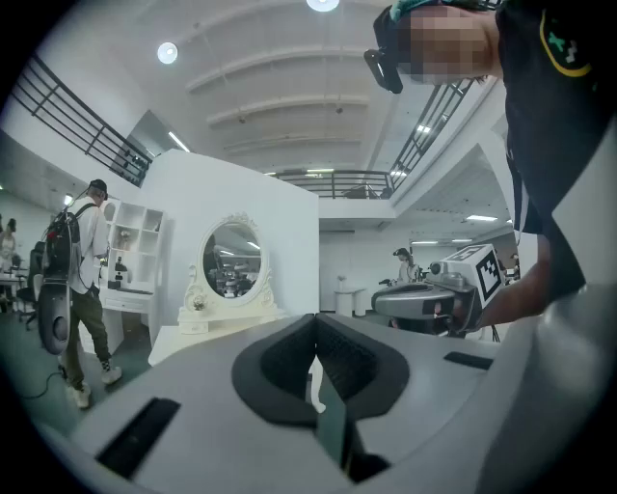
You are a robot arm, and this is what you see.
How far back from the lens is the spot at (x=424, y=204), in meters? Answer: Approximately 2.443 m
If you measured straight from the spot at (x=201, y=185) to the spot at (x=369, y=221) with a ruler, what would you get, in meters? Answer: Approximately 3.431 m
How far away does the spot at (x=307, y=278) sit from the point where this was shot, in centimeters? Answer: Approximately 143.7 cm
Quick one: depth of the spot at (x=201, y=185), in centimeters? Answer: Approximately 178.8 cm
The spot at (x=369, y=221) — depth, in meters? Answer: Approximately 3.334 m
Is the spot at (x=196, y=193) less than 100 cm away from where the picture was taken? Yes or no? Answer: No
